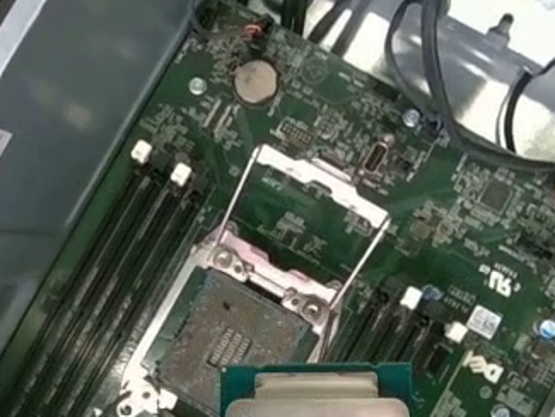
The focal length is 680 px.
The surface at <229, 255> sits 30.4 cm from the camera.
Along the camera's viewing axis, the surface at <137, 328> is 31.2 cm out.
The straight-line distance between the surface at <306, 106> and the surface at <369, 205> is 5.5 cm.
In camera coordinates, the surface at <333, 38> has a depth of 33.2 cm.
